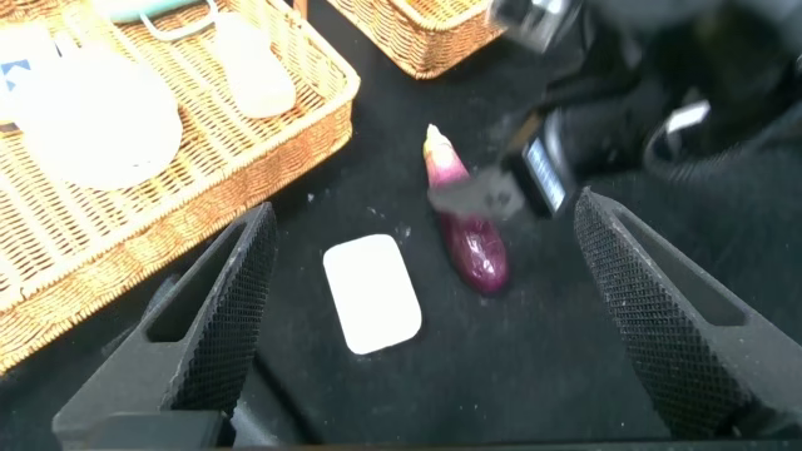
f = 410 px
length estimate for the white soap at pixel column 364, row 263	3.3 inches
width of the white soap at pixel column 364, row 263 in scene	2.3 inches
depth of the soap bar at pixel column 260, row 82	14.1 inches
